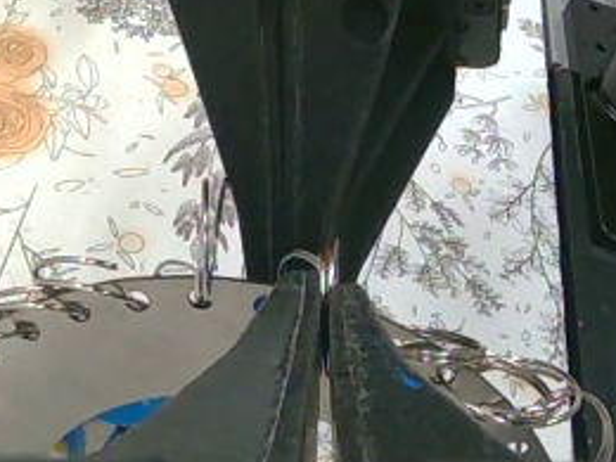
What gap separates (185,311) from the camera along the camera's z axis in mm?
167

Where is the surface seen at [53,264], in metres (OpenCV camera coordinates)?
(-0.086, 0.011, 0.317)

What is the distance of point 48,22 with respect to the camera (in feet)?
1.307

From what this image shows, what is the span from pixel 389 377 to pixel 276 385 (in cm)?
1.2

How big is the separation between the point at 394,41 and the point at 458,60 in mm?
32

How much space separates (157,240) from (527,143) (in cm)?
19.2

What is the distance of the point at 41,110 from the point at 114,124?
0.029m

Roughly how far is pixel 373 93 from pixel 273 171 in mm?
24

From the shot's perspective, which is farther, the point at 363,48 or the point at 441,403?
the point at 363,48

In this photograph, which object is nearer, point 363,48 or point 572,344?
point 363,48

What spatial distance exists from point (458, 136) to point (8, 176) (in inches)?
7.82

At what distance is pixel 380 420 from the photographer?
8.9 centimetres

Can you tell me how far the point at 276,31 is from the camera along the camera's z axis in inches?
6.21

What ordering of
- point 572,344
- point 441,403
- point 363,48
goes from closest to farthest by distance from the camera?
point 441,403 < point 363,48 < point 572,344

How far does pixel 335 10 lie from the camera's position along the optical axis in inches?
5.89

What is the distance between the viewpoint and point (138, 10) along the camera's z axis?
16.59 inches

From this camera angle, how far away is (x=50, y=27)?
0.396 metres

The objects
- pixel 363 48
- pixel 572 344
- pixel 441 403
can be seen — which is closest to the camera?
pixel 441 403

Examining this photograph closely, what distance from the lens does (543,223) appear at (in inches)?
15.73

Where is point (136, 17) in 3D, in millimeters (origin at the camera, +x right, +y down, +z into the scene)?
(-77, -96, 417)

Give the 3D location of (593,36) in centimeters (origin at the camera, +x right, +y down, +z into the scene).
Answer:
(15.8, -10.8, 50.7)

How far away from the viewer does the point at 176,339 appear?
0.169 meters
